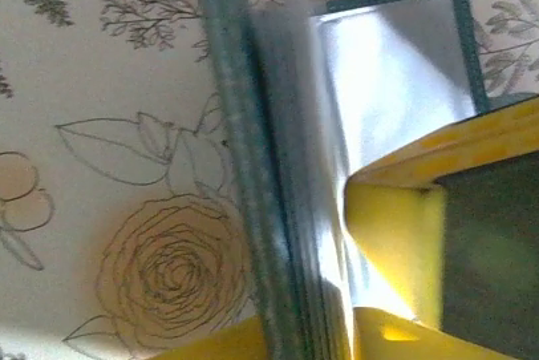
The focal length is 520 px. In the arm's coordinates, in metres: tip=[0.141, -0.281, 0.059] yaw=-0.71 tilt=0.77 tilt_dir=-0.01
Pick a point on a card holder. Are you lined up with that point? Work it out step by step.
Card holder: pixel (266, 265)
Where the gripper would land if it went straight down: (212, 285)
Gap right in the picture ≈ -0.017 m (as if seen from straight overhead; perspective puts the point's pixel right of the landing spot)
Gap up in the picture ≈ 0.016 m
Picture right, in the arm's axes = (cos(yaw), sin(yaw)) = (cos(-0.71), sin(-0.71)) = (0.758, -0.652)
Picture up, in the arm's axes = (-sin(yaw), cos(yaw)) = (0.652, 0.758)
Move = gap right × picture right + gap up × picture up = -0.017 × (0.758, -0.652) + 0.016 × (0.652, 0.758) = (-0.002, 0.023) m
New position = tip + move = (0.141, -0.281) + (-0.002, 0.023) = (0.139, -0.258) m
Length of the move = √((-0.002)² + 0.023²) = 0.023 m
Lined up (within 0.02 m)? 0.023 ≥ 0.02, so no
